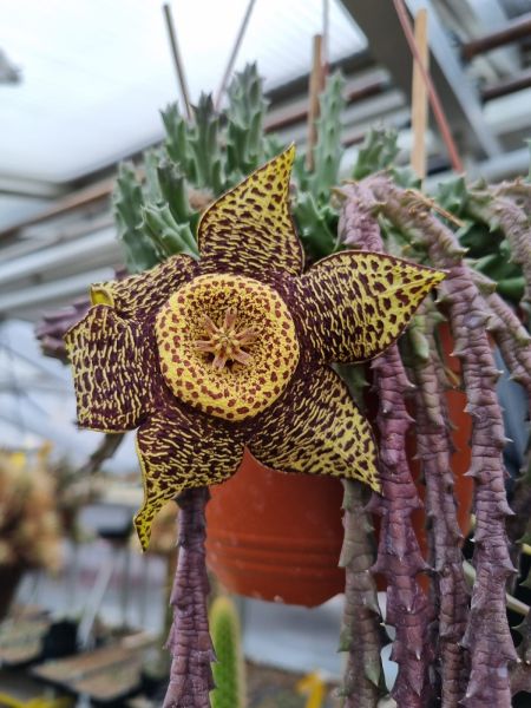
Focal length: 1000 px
the wooden stake located at (420, 97)/the orange terracotta pot located at (303, 522) farther from lens: the wooden stake
range the purple succulent stem located at (395, 493) to the star-shaped flower located at (242, 348): 7.1 centimetres
spatial distance the hanging succulent stem located at (484, 444) to the wooden stake located at (420, 97): 20.6 centimetres
distance from camera to the star-shaped flower: 34.1 centimetres
the hanging succulent stem located at (484, 444) distance to camera: 32.8 centimetres
more remote of the surface at (267, 487) and the surface at (490, 525): the surface at (267, 487)
the purple succulent stem located at (395, 493) observed depth: 33.0 centimetres
